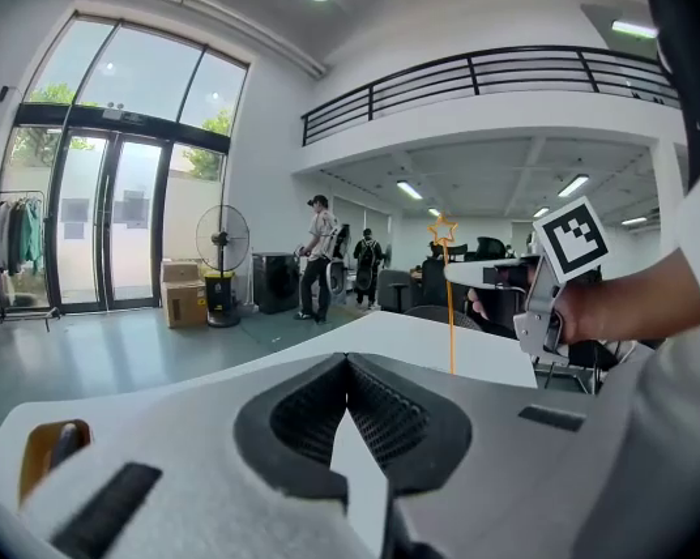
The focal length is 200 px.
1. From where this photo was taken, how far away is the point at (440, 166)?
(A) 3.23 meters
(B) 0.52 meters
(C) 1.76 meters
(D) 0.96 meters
A
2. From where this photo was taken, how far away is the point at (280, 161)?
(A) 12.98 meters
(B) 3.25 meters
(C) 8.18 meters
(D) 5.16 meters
B
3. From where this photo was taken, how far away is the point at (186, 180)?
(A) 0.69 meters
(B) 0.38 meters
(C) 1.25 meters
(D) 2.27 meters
D
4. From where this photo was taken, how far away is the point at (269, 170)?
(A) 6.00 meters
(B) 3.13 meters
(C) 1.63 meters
B
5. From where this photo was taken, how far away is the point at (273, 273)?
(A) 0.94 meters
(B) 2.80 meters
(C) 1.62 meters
B
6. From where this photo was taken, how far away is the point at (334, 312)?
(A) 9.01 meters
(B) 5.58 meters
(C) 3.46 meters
C
